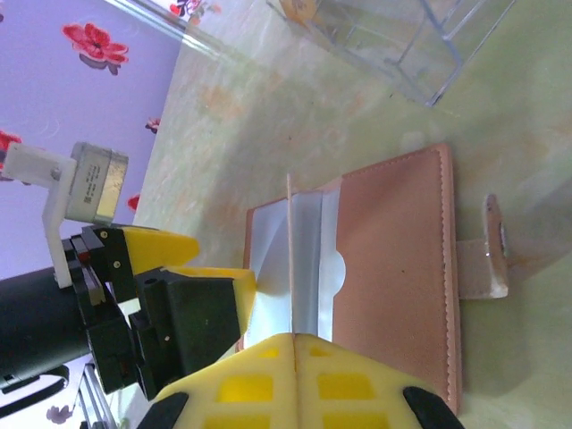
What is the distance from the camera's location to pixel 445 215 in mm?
136

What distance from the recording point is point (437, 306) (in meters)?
0.130

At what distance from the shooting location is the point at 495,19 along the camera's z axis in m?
0.147

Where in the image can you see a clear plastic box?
[402, 46]

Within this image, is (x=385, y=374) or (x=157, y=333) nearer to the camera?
(x=385, y=374)

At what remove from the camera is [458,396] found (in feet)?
0.388

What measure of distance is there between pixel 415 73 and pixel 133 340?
19.8 centimetres

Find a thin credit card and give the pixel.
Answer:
(290, 232)

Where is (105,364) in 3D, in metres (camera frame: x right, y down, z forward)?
(-0.092, 0.075, 0.173)

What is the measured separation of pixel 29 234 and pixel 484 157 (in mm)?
724

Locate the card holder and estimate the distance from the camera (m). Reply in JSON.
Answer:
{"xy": [393, 269], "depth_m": 0.148}

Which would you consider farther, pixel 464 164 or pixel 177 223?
pixel 177 223

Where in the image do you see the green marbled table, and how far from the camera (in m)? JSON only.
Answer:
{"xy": [269, 117], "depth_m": 0.298}

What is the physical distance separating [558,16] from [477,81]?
1.25 inches

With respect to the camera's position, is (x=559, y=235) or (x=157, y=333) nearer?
(x=559, y=235)

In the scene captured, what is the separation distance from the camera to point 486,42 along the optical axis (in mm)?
148

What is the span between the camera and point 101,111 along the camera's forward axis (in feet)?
2.283

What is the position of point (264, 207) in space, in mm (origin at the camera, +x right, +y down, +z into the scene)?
(-17, -5, 248)

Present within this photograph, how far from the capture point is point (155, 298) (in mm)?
168

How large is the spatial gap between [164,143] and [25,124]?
0.264m

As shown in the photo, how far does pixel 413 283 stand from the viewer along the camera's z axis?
14.0 cm
